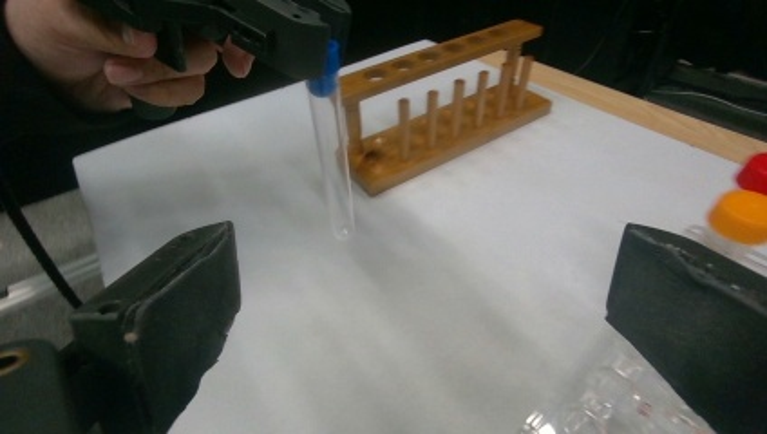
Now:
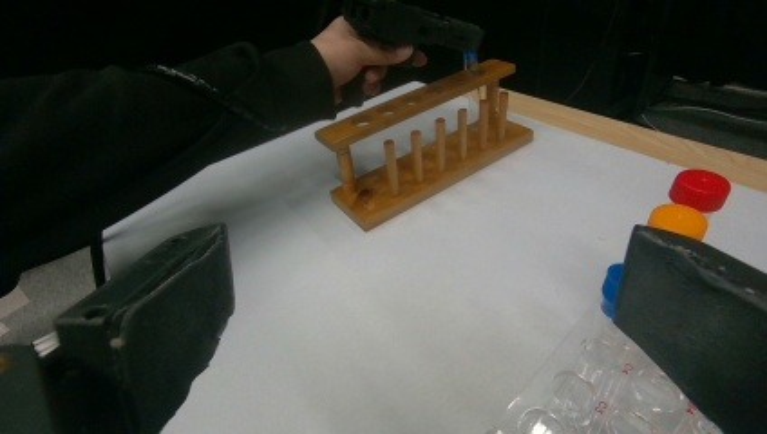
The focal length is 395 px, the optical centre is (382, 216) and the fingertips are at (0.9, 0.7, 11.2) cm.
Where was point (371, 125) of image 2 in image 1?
[385, 81]
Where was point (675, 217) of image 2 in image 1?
[749, 206]
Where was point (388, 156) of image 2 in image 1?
[401, 116]
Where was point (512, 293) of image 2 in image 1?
[528, 274]
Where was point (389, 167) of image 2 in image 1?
[401, 128]
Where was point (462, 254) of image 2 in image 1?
[474, 228]
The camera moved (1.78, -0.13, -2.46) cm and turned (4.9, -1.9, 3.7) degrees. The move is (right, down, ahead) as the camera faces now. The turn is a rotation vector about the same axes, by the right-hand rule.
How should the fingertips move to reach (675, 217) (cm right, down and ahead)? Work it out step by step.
In image 1: (749, 206)
Lens distortion: small
Without the rotation = (749, 206) rotated by (-4.9, 1.9, -3.7) degrees = (773, 215)
Shift in x = 773 - 675 = 98 px
Pixels from centre = 773 - 382 = 391 px
Depth = (focal length * move right - pixels from centre * move ahead) / shift = (395 * 1.78 - 391 * (-2.46)) / 98 = (703.1 - (-961.86)) / 98 = 1664.96 / 98 = 17.0 cm
Right of the camera: about 12.8 cm
Down from the camera: about 0.1 cm
Offset = (right, down, depth) - fingertips = (12.8, 0.1, 17.0) - (0.9, 0.7, 11.2) = (11.9, -0.6, 5.8) cm
If I closed now, would that point be between the fingertips? no
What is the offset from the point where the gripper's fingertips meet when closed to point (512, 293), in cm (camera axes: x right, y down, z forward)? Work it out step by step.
In image 1: (528, 274)
Lens distortion: small
Without the rotation = (528, 274) rotated by (-4.9, 1.9, -3.7) degrees = (550, 300)
Shift in x = 550 - 512 = 38 px
Pixels from centre = 550 - 382 = 168 px
Depth = (focal length * move right - pixels from centre * move ahead) / shift = (395 * 1.78 - 168 * (-2.46)) / 38 = (703.1 - (-413.28)) / 38 = 1116.38 / 38 = 29.4 cm
Right of the camera = (x - centre x) * depth / focal length = (512 - 382) * 29.4 / 395 = 9.7 cm
Down from the camera = (y - centre y) * depth / focal length = (293 - 216) * 29.4 / 395 = 5.7 cm
Offset = (right, down, depth) - fingertips = (9.7, 5.7, 29.4) - (0.9, 0.7, 11.2) = (8.8, 5.0, 18.2) cm
If I closed now, would that point be between the fingertips? no
